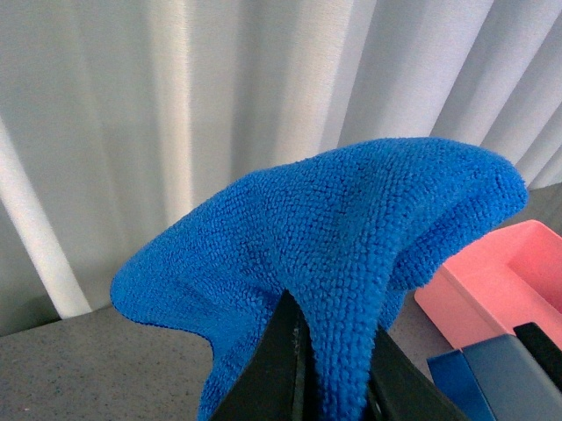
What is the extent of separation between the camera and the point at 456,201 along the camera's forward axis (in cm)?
8.0

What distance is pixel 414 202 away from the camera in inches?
2.86

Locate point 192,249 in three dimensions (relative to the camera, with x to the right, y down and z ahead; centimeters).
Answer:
(-3.0, 1.1, 11.9)

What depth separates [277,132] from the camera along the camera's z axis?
0.422 meters

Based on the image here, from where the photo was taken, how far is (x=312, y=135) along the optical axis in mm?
438

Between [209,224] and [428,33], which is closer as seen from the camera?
[209,224]

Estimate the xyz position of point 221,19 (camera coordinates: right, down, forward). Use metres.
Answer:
(-0.055, -0.184, 0.326)

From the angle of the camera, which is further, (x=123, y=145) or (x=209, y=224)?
(x=123, y=145)

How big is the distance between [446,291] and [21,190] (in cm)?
51.3

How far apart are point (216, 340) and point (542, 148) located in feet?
2.761

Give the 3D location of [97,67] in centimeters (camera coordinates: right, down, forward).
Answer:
(-16.9, -13.7, 32.0)

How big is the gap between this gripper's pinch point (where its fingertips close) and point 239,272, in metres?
0.025

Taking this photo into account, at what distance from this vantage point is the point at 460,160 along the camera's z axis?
0.078 metres

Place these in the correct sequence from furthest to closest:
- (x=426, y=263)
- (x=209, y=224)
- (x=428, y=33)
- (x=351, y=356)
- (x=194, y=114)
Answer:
(x=428, y=33) → (x=194, y=114) → (x=209, y=224) → (x=426, y=263) → (x=351, y=356)

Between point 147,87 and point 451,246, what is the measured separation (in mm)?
330

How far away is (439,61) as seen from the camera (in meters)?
0.450

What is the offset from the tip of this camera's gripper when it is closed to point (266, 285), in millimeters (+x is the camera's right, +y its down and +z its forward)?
(-13, -1, 3)

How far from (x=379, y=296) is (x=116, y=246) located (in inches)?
17.69

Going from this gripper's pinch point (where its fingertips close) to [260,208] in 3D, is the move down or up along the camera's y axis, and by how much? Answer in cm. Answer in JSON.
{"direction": "up", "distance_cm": 2.4}

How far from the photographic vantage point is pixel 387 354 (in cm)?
6.5

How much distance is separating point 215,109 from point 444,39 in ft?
0.973

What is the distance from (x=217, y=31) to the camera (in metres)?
0.331

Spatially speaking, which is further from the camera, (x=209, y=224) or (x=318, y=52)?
(x=318, y=52)

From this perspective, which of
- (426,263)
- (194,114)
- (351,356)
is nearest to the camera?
(351,356)

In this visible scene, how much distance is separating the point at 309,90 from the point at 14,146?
0.980 feet

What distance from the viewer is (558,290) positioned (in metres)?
0.562

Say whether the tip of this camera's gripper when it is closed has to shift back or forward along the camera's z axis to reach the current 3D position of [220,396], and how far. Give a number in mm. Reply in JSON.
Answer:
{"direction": "forward", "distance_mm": 28}
